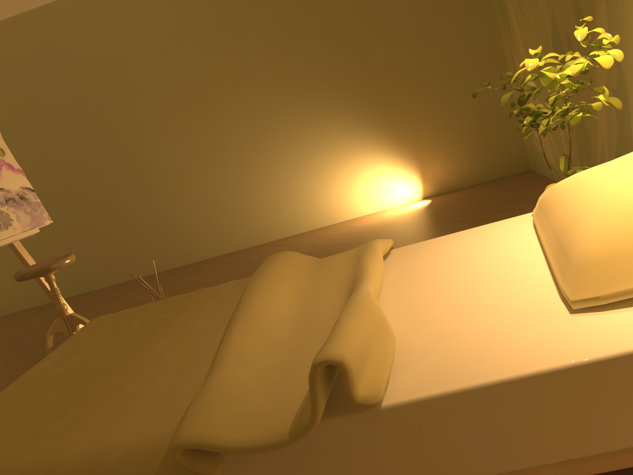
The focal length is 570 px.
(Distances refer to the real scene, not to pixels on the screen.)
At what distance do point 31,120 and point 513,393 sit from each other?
196 inches

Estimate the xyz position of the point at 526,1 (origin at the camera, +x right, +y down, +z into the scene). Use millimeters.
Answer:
(1308, -1469, 3551)

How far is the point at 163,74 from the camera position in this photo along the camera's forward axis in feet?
15.5

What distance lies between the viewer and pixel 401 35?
4.48 m

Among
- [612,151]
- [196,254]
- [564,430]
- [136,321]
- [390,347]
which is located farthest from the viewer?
[196,254]

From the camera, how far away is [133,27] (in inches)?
183

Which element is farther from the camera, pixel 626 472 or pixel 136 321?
pixel 136 321

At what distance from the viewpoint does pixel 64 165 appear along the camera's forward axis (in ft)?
16.3

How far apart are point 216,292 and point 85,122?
3.52 metres

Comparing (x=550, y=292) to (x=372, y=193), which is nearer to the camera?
(x=550, y=292)

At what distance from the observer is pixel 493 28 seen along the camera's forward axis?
440cm

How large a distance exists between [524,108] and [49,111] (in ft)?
13.4

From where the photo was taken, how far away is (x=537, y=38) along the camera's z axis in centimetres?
354

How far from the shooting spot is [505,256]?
1.57 meters

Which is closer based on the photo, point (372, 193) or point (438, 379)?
point (438, 379)

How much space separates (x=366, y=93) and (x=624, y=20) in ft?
7.95

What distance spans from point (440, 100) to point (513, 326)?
3.70m

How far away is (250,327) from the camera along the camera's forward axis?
1337 mm

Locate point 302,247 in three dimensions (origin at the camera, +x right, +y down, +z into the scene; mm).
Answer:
(-102, 78, 4322)

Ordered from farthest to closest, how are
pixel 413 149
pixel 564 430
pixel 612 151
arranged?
pixel 413 149 → pixel 612 151 → pixel 564 430

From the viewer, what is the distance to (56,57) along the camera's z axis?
476 centimetres

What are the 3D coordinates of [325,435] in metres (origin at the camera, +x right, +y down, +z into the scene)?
(0.02, 0.35, 1.02)

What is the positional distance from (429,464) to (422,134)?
3883mm
